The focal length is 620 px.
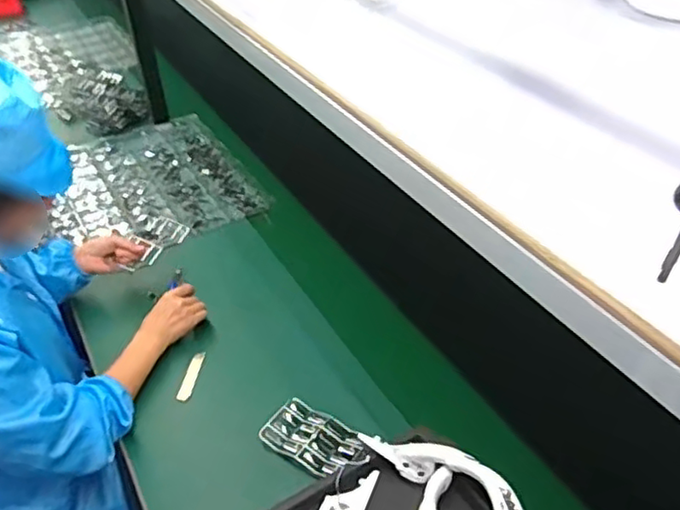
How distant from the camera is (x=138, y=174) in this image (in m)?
1.56

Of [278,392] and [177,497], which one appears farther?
[278,392]

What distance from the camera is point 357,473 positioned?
2.351 feet

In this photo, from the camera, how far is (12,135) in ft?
2.44

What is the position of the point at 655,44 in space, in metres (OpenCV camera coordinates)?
(0.492, -0.325, 0.980)

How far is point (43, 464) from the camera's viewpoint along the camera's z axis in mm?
842

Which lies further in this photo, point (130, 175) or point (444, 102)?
point (130, 175)

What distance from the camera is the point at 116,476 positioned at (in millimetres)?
1056

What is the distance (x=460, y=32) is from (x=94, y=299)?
83.5cm

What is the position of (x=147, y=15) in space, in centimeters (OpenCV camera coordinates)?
(-49.0, -60.5, 163.5)

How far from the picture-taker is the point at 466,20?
1.07m

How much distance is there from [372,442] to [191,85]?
4.244 ft

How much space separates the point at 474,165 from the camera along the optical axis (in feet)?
3.18

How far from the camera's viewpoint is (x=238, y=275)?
4.085 feet

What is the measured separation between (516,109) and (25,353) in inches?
31.76

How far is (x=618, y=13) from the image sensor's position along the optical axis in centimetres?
105.4

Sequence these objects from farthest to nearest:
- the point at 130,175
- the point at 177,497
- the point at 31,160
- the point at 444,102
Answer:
the point at 130,175 → the point at 444,102 → the point at 177,497 → the point at 31,160

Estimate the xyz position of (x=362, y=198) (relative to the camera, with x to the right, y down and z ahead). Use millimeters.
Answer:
(52, -130, 1464)

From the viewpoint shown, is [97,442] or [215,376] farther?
[215,376]

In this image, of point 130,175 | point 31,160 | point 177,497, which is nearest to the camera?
point 31,160

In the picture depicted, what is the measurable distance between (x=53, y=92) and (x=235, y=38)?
1.13m

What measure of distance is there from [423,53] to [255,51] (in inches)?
10.80

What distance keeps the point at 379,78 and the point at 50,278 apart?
2.199 feet
